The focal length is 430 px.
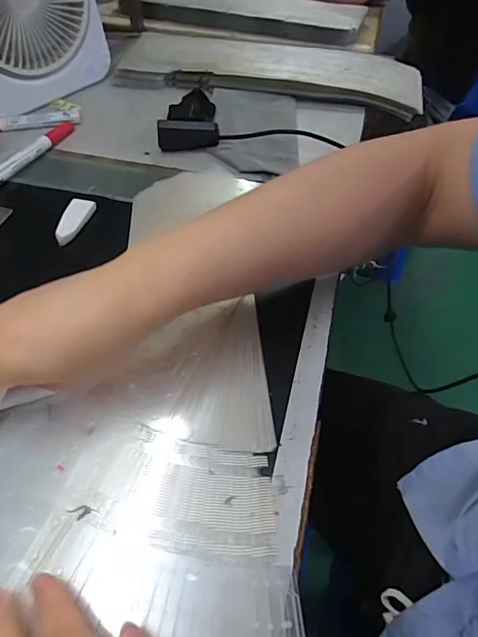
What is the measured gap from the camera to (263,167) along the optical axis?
47.5 centimetres

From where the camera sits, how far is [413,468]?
0.484 meters

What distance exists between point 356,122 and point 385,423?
394mm

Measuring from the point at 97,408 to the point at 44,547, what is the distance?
0.085m

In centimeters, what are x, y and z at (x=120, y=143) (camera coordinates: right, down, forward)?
(-14.7, -21.8, 52.2)

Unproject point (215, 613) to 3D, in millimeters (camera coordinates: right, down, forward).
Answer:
(-13, 156, 236)

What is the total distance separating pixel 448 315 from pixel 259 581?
4.089 ft

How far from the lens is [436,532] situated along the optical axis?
1.373ft

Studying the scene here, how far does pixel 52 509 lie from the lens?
0.867 ft

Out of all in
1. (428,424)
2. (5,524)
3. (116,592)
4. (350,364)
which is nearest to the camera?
(116,592)

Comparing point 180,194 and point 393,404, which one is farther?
point 393,404

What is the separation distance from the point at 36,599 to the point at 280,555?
12.9 cm

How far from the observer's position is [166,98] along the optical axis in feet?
1.878

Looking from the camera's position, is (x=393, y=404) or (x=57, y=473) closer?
(x=57, y=473)

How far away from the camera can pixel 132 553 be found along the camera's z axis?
249mm

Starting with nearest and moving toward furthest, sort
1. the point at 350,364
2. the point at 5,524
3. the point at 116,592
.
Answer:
the point at 116,592
the point at 5,524
the point at 350,364

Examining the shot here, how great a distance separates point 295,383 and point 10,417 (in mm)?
203

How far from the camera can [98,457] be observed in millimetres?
282

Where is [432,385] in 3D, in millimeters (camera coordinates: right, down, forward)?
(597, 203, 1352)

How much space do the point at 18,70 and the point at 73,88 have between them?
0.086 m

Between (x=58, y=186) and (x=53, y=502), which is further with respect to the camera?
(x=58, y=186)

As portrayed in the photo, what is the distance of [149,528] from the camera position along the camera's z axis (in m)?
0.258

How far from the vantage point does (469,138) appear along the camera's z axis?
11.33 inches
